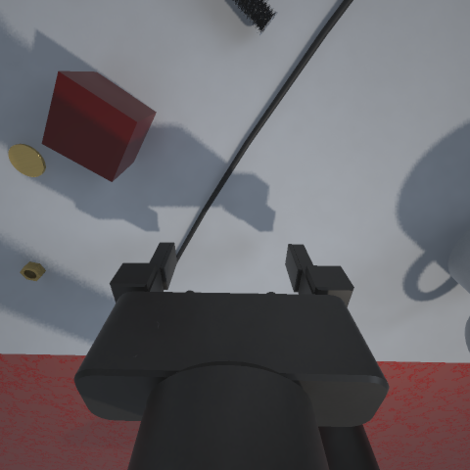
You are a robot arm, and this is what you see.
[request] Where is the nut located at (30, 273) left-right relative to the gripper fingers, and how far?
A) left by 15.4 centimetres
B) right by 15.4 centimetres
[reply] A
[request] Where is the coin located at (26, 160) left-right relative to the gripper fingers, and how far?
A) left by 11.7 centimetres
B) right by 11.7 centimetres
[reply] A
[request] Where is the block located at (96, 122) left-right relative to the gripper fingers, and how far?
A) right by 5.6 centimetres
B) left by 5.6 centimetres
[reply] B
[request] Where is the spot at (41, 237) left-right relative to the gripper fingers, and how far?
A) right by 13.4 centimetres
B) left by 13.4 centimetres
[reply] B
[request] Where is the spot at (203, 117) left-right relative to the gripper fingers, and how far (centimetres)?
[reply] left by 1.5 centimetres
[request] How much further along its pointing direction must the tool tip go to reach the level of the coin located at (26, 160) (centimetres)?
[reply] 1.5 centimetres
